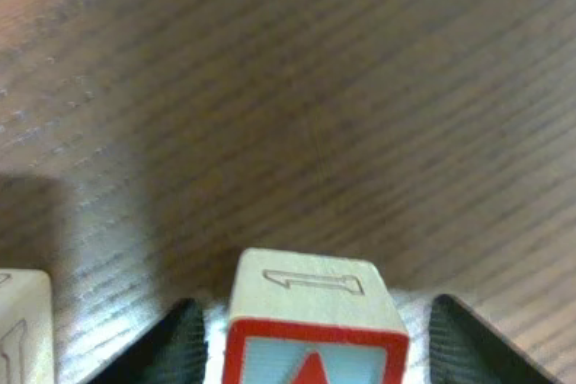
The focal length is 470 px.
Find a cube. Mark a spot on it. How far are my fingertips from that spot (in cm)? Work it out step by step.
Where the fingertips would meet: at (310, 334), depth ≈ 9.5 cm
Cube: at (317, 344), depth ≈ 7.4 cm
Forward = object depth - fingertip depth = 7.4 - 9.5 = -2.1 cm
Right of the fingertips ≈ 0.1 cm
Down from the fingertips ≈ -0.6 cm
Total distance = √(forward² + right² + down²) = √((-2.1)² + 0.1² + (-0.6)²) = 2.2 cm
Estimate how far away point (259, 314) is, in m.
0.074
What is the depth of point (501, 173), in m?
0.103
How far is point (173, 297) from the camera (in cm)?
10.3
